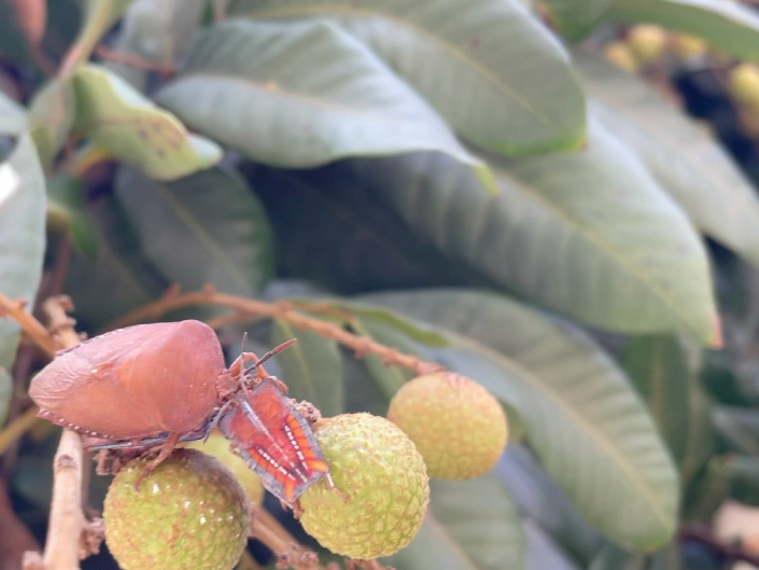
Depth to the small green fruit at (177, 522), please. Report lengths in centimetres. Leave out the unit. 9.0
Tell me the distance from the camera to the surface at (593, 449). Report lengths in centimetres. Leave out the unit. 17.0
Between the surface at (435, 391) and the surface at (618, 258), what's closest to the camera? surface at (435, 391)
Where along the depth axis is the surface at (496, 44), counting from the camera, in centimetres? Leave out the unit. 17.3
